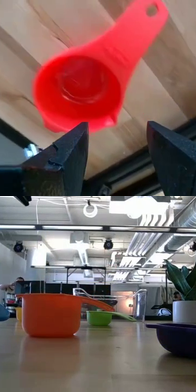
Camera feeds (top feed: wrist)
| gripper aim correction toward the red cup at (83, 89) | left 3.0 centimetres / up 0.2 centimetres |
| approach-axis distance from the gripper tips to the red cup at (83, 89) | 7.2 centimetres |
